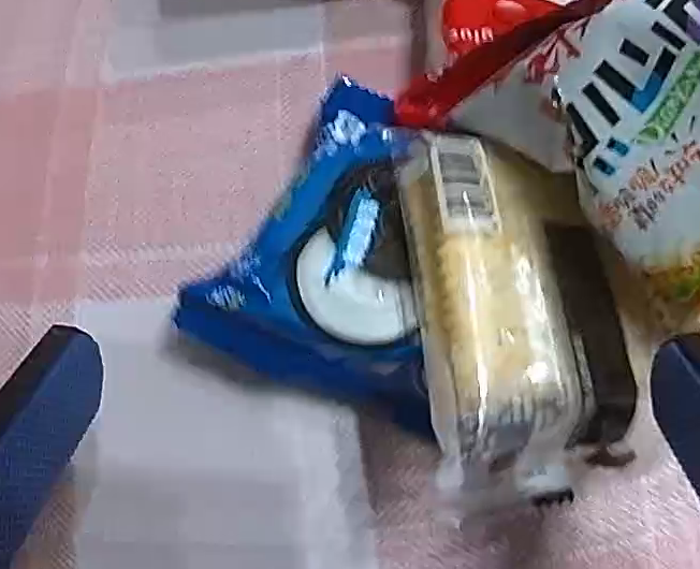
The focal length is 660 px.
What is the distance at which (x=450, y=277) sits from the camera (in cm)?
13.6

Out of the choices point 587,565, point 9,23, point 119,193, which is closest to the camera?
point 587,565

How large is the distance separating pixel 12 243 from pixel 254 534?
0.118 m

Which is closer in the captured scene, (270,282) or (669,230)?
(669,230)

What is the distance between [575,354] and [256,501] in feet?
0.289

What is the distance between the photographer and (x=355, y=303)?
0.148 m

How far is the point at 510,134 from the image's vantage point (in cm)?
14.8

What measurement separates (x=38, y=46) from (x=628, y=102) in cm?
21.2

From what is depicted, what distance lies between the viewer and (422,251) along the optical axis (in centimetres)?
14.4

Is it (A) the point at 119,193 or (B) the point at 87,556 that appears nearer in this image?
(B) the point at 87,556

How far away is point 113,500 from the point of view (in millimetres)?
166

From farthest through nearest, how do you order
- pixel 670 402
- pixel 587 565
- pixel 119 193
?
pixel 119 193 → pixel 587 565 → pixel 670 402

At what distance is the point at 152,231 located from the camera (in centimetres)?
19.4

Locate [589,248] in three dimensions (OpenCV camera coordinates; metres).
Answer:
(0.053, -0.007, 0.142)

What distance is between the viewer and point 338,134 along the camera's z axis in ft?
0.573

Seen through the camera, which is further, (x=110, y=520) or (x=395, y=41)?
(x=395, y=41)

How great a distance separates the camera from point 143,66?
216 millimetres

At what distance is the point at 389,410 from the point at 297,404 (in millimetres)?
25

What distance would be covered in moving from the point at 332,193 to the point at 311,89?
61 mm

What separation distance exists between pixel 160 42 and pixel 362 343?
0.141 meters

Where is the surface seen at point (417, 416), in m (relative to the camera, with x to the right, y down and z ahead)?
(0.016, 0.032, 0.160)

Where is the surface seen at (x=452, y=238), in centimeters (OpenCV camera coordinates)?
(2.2, -0.9, 13.9)

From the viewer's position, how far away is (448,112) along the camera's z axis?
0.161 metres
